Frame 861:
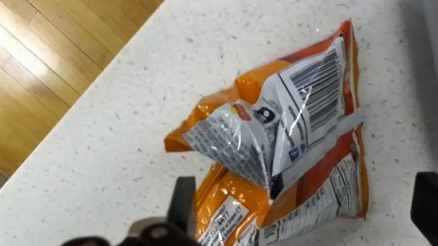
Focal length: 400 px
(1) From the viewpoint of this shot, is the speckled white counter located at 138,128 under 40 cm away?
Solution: Yes
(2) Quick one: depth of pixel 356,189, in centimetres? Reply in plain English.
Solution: 22.5 cm from the camera.
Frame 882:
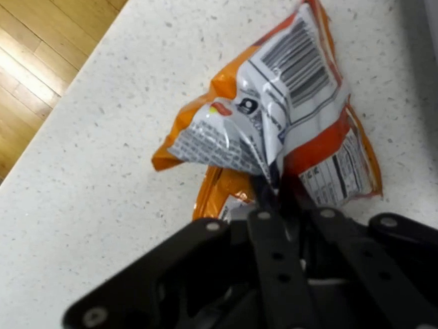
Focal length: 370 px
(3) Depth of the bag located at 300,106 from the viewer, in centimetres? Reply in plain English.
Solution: Roughly 16.2 cm from the viewpoint.
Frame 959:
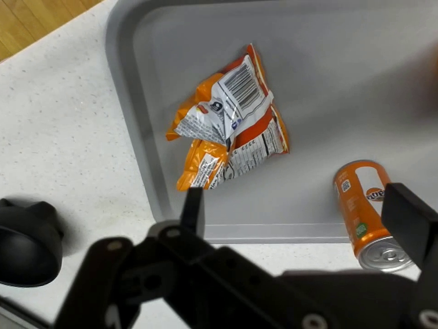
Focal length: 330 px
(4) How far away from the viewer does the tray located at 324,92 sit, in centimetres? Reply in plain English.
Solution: 30.8 cm.
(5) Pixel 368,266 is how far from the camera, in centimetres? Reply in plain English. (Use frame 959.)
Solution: It's roughly 30.2 cm from the lens.
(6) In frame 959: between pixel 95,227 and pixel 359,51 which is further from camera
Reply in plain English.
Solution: Pixel 95,227 sits farther back.
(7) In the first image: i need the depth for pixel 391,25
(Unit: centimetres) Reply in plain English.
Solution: Approximately 19.8 cm.
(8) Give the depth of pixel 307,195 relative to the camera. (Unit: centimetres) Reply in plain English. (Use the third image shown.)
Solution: That's 39.1 cm.
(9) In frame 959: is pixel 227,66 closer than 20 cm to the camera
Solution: No
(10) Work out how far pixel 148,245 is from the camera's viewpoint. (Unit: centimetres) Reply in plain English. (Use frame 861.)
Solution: 10.4 cm, roughly.
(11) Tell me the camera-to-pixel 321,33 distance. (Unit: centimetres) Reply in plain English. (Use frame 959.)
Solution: Roughly 27.7 cm from the viewpoint.
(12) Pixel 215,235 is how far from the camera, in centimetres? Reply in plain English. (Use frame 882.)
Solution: 11.4 cm, roughly.
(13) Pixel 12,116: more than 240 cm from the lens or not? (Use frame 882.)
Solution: No
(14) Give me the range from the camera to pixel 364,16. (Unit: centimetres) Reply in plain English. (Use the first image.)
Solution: 19.9 cm, roughly.
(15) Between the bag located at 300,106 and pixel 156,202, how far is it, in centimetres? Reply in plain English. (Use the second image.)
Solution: approx 12.6 cm
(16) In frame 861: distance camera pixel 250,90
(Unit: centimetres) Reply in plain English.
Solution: Its depth is about 20.0 cm.
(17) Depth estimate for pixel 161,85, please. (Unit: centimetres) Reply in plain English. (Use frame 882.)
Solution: 20.6 cm from the camera.
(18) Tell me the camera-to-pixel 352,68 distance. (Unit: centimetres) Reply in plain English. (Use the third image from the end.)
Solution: I'd estimate 20.0 cm.
